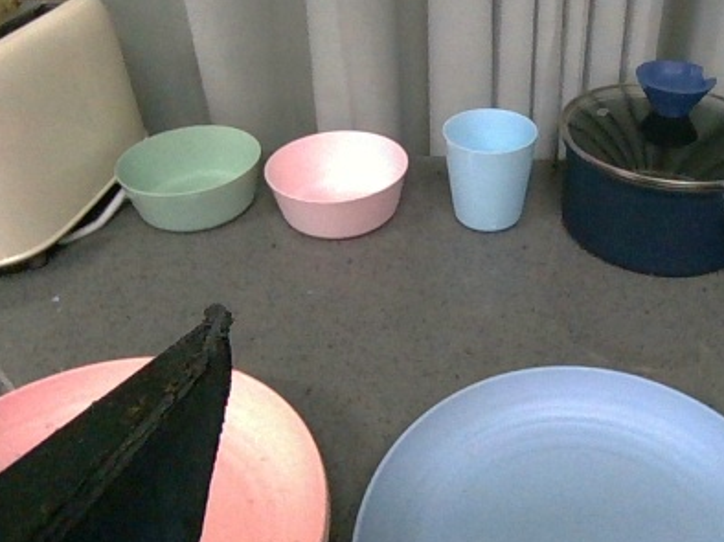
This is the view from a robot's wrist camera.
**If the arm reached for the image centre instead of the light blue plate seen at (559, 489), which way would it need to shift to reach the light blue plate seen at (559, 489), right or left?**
right

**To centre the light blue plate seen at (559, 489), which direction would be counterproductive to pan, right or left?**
left

